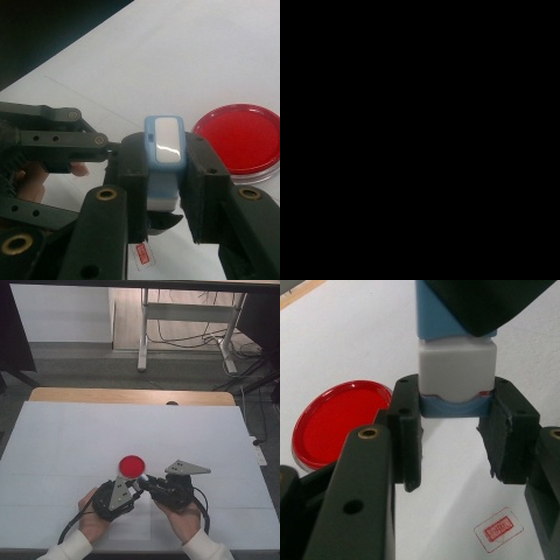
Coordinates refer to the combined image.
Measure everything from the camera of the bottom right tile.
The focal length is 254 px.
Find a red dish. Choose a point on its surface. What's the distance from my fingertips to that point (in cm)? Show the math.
Where the fingertips would meet: at (445, 409), depth ≈ 10.8 cm
Red dish: at (339, 423), depth ≈ 17.9 cm
Ahead = object depth - fingertip depth = 17.9 - 10.8 = 7.1 cm
Right of the fingertips ≈ -7.2 cm
Down from the fingertips ≈ 0.7 cm
Total distance = √(ahead² + right² + down²) = √(7.1² + (-7.2)² + 0.7²) = 10.1 cm
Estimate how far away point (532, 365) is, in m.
0.191
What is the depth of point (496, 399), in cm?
8.5
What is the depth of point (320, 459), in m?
0.163
